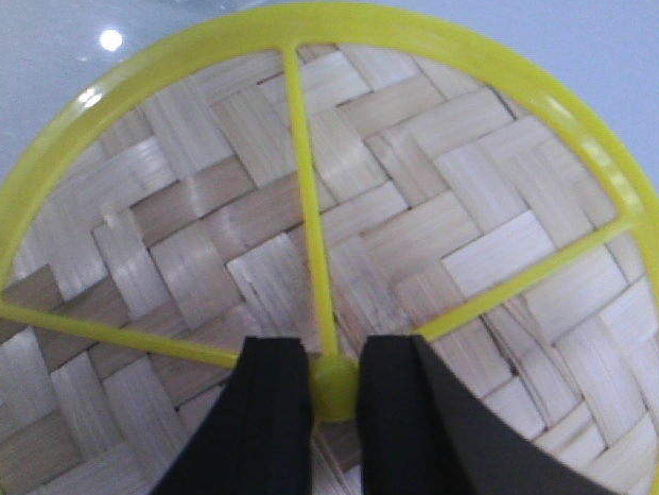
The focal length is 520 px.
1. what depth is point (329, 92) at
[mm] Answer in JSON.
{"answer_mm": 153}
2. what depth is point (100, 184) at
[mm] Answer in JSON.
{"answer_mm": 146}
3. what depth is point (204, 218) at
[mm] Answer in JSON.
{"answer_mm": 140}
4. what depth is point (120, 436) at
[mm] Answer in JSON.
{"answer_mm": 126}
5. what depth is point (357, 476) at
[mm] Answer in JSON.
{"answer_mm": 119}
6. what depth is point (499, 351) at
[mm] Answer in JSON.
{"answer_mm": 133}
